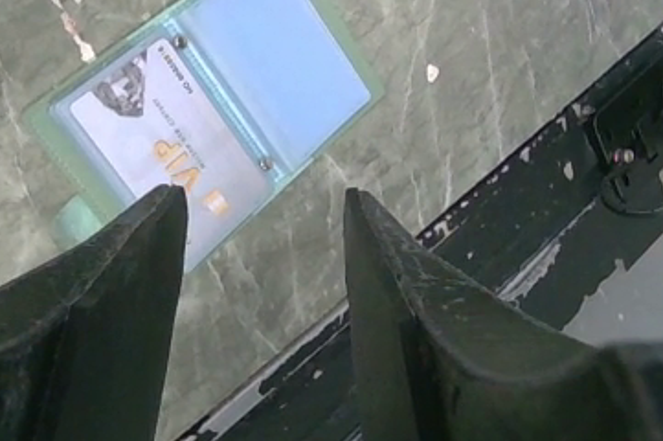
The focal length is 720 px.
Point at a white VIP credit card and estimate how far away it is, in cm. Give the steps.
Pixel: (153, 120)
Edges: (114, 69), (236, 225)
Span in the image = √((236 - 114)² + (225 - 69)²) = 198 px
Real span ≈ 9.1 cm
Depth = focal length × real span / span in the image = 720 × 9.1 / 198 = 33.1 cm
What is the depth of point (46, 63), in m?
0.306
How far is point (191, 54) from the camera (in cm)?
33.5
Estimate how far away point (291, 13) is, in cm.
36.5
